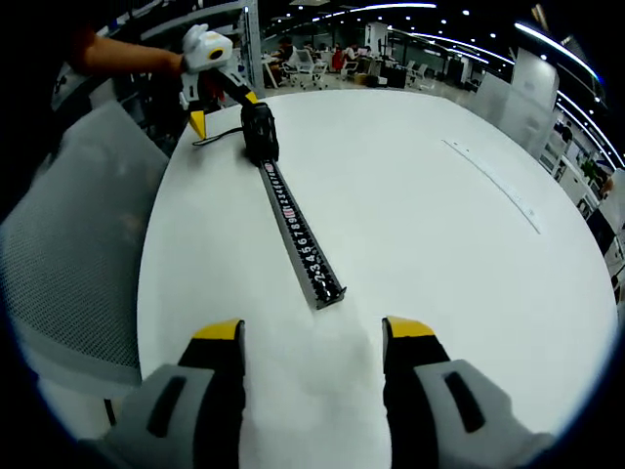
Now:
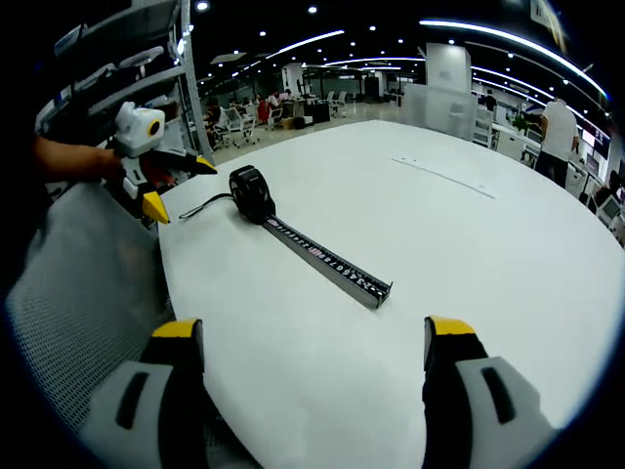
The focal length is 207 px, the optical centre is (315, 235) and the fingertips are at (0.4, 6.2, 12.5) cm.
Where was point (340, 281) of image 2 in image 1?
[295, 259]
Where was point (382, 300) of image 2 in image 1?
[329, 303]
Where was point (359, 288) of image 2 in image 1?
[307, 277]
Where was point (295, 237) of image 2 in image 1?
[279, 190]
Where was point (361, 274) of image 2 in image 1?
[321, 259]
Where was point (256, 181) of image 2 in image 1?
[261, 120]
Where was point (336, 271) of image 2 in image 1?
[295, 244]
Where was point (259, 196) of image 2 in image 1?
[259, 137]
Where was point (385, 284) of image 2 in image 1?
[338, 286]
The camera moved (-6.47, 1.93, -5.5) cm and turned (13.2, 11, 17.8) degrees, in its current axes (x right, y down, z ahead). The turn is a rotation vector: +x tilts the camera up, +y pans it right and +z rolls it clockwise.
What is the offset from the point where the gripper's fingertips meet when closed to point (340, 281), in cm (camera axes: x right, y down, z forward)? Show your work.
Match in image 1: (295, 259)
Lens distortion: small
Without the rotation = (295, 259) rotated by (-13.2, -11, -17.8) degrees = (269, 323)
Disparity in x = 269 − 340 = -71 px
Pixels from centre = 269 − 315 = -46 px
Depth = (focal length × move right − pixels from centre × move ahead) ÷ disparity = (207 × (-6.47) − (-46) × (-5.5)) ÷ (-71) = (-1339.29 − 253) ÷ (-71) = -1592.29 ÷ (-71) = 22.4 cm
Right of the camera ≈ 2.8 cm
Down from the camera ≈ 5.2 cm
From the fingertips = (right, down, depth) − fingertips = (2.8, 5.2, 22.4) − (0.4, 6.2, 12.5) = (2.4, -1.0, 9.9) cm
Between the fingers? no
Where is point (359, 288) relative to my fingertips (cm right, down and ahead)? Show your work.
Match in image 1: (307, 277)
Lens distortion: small
Without the rotation = (307, 277) rotated by (-13.2, -11, -17.8) degrees = (287, 338)
Disparity in x = 287 − 359 = -72 px
Pixels from centre = 287 − 315 = -28 px
Depth = (focal length × move right − pixels from centre × move ahead) ÷ disparity = (207 × (-6.47) − (-28) × (-5.5)) ÷ (-72) = (-1339.29 − 154) ÷ (-72) = -1493.29 ÷ (-72) = 20.7 cm
Right of the camera ≈ 4.6 cm
Down from the camera ≈ 5.6 cm
From the fingertips = (right, down, depth) − fingertips = (4.6, 5.6, 20.7) − (0.4, 6.2, 12.5) = (4.2, -0.6, 8.2) cm
Between the fingers? no
